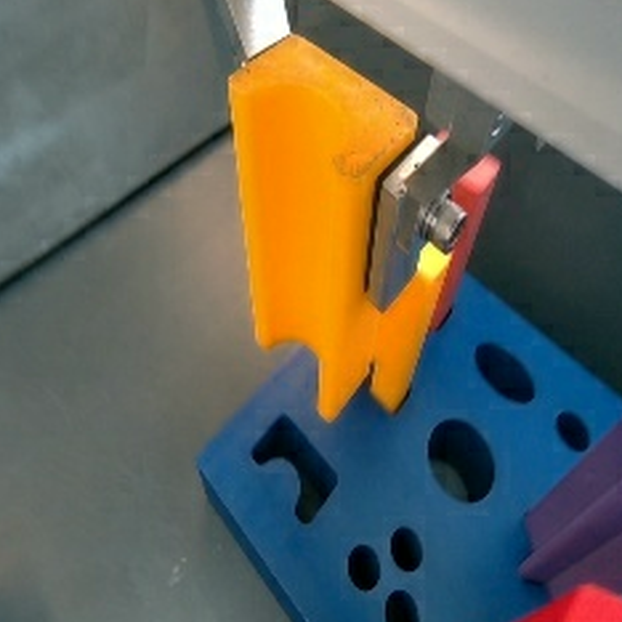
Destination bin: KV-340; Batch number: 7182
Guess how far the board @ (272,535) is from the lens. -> It's 24.0 centimeters away.
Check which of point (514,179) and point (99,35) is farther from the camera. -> Point (99,35) is the farther one.
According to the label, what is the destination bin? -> KV-340
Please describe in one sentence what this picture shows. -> A yellow-orange block with a curved groove is positioned above a blue board with variously shaped holes, with metal gripper parts beside the block and red and purple pieces nearby.
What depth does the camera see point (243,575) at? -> The depth is 27.6 centimeters.
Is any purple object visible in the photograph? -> Yes, at the right edge.
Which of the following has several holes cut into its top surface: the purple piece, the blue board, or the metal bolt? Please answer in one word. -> Board
